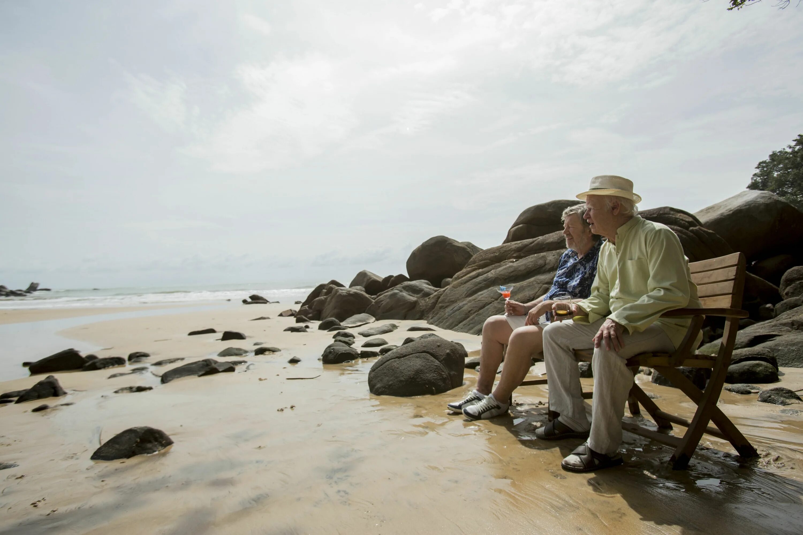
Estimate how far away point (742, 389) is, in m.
4.934
